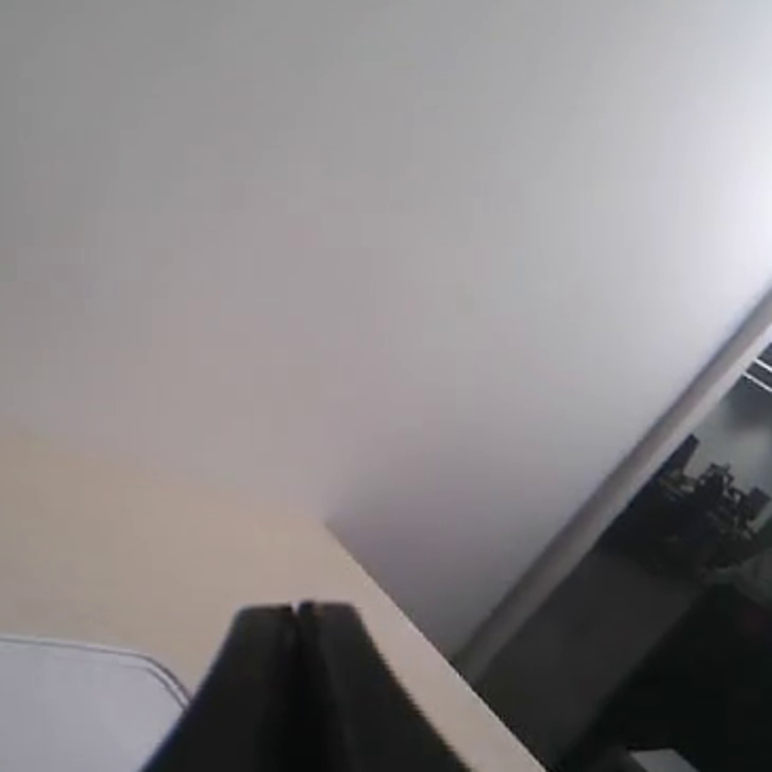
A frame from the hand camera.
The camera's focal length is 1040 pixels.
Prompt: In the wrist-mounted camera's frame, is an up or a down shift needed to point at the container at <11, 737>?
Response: In my own camera frame, to point at the container at <11, 737> I have to go down.

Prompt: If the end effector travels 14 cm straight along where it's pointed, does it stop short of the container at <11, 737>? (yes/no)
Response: Yes

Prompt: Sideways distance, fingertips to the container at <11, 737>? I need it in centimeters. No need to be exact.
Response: Seen from the wrist camera, the container at <11, 737> is offset from the fingertips by 11 cm left.

